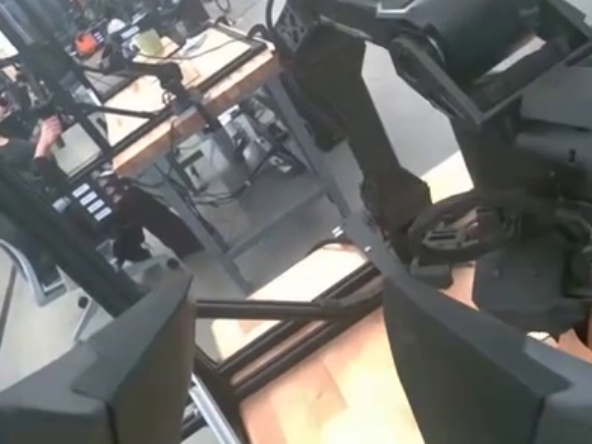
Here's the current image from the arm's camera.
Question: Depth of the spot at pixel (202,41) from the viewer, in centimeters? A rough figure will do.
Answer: 255

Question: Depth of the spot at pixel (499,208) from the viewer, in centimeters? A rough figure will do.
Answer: 33

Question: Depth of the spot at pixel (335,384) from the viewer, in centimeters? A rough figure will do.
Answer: 69

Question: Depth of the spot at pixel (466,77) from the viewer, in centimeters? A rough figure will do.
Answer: 29

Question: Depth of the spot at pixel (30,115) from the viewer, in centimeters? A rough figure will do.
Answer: 209

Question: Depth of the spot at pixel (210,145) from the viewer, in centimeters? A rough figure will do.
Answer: 342

